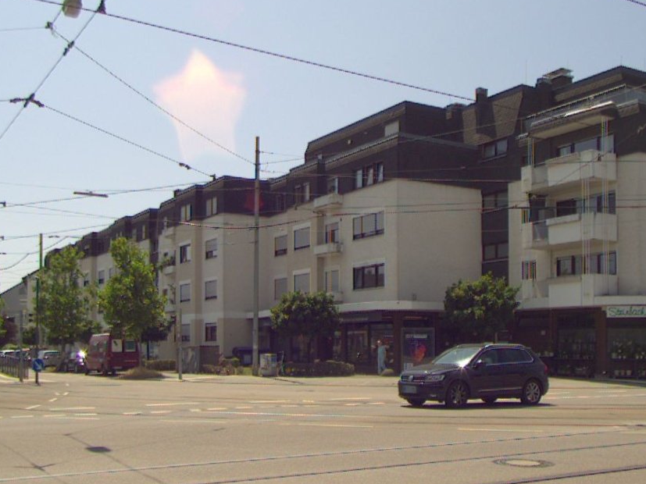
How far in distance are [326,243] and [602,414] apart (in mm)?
30685

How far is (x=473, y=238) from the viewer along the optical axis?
44.8m

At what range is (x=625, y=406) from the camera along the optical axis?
56.6 ft

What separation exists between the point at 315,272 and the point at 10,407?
31288 mm

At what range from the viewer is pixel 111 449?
9.77 meters

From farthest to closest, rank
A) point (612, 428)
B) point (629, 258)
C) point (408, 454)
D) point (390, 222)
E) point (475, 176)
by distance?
point (475, 176), point (390, 222), point (629, 258), point (612, 428), point (408, 454)

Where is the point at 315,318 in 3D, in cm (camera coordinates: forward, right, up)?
(3974, -44, -384)

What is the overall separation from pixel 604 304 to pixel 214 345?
21.4 metres

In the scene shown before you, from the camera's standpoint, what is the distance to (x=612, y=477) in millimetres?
8440

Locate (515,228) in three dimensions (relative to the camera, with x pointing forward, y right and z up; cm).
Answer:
(4252, 1028, 64)

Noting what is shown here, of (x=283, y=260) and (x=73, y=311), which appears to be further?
(x=73, y=311)

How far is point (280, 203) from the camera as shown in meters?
51.9

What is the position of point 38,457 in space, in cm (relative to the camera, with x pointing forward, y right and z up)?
(923, -357, -258)

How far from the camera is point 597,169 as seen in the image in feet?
122

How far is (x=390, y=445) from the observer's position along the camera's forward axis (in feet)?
35.3

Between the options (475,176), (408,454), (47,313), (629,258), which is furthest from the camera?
(47,313)

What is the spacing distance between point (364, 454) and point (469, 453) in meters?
1.36

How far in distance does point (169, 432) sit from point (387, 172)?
31897 millimetres

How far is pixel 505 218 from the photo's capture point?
1698 inches

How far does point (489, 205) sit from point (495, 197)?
561mm

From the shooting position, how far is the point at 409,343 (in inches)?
1305

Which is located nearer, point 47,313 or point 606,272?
point 606,272

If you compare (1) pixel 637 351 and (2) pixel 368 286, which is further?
(2) pixel 368 286
